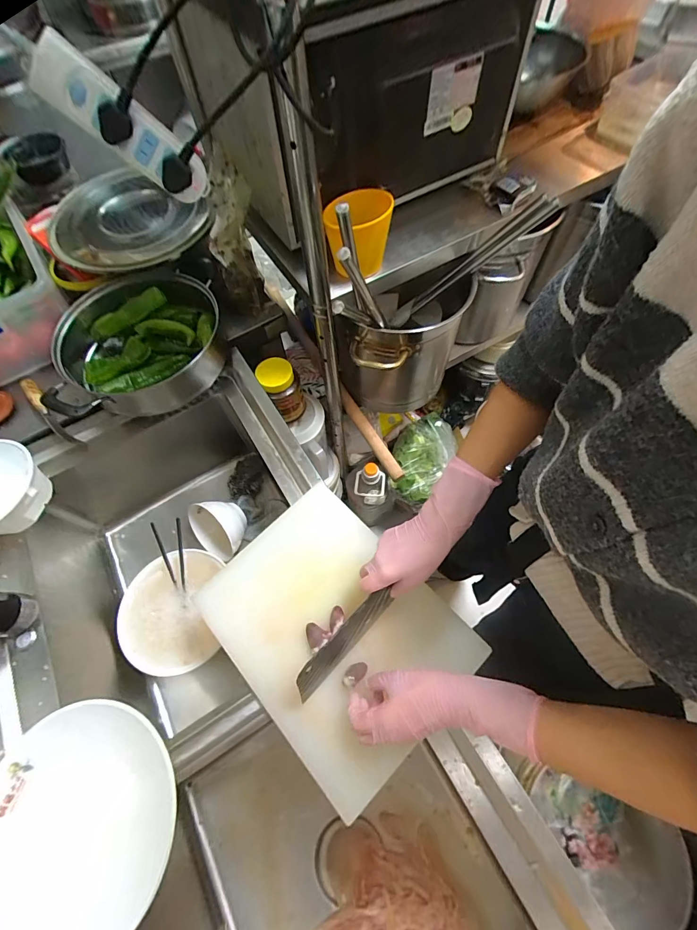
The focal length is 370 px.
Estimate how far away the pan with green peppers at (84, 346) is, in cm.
71.6
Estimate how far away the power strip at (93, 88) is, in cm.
40.8
